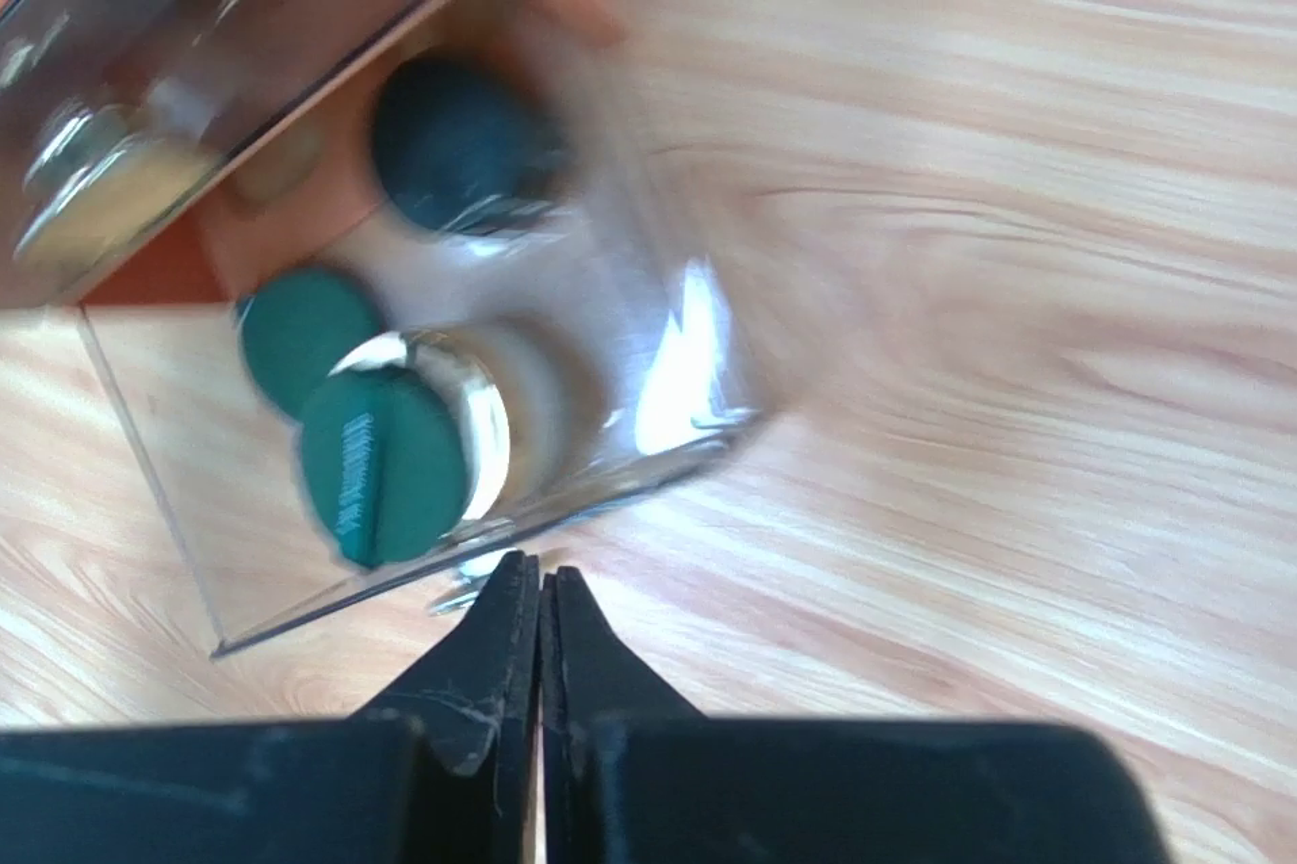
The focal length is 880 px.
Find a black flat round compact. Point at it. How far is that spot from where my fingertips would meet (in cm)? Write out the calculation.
Where the fingertips would meet: at (544, 585), depth: about 14.9 cm
Black flat round compact: at (465, 138), depth: about 22.6 cm
Forward = object depth - fingertip depth = 22.6 - 14.9 = 7.7 cm
Right of the fingertips: about -2.1 cm
Down from the fingertips: about -10.7 cm
Straight-line distance = sqrt(forward^2 + right^2 + down^2) = sqrt(7.7^2 + (-2.1)^2 + (-10.7)^2) = 13.3 cm
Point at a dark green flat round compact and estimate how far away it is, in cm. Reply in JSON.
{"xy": [305, 336], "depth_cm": 28.7}
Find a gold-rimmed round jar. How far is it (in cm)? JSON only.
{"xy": [406, 452], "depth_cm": 21.6}
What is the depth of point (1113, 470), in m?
0.206
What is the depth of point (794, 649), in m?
0.248
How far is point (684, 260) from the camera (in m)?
0.241
